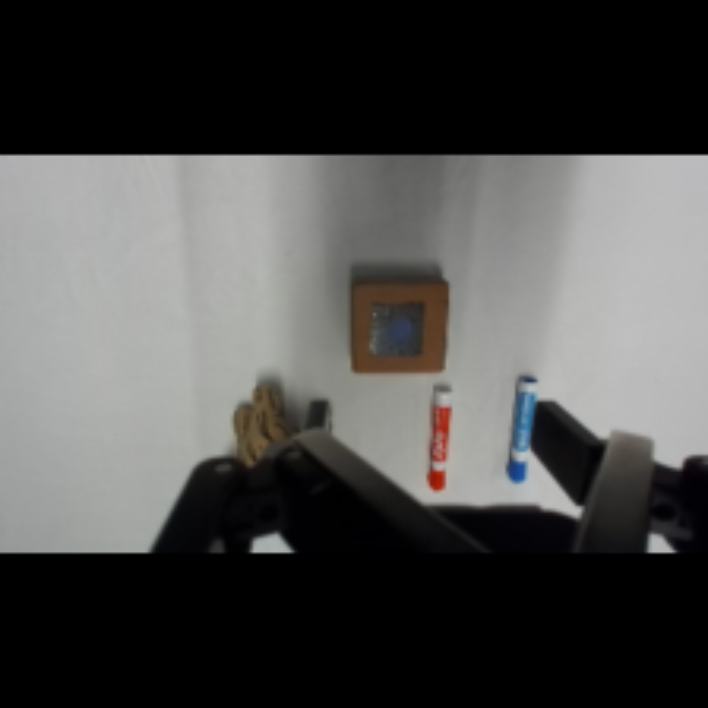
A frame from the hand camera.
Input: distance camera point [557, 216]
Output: 371 millimeters
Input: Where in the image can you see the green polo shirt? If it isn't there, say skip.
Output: skip
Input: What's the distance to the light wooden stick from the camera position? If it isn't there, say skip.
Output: skip
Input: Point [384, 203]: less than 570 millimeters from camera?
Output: Yes
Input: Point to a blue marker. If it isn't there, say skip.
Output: [519, 428]
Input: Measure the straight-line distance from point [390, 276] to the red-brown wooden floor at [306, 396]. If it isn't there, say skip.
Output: skip
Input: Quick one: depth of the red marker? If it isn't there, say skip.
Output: 419 millimeters
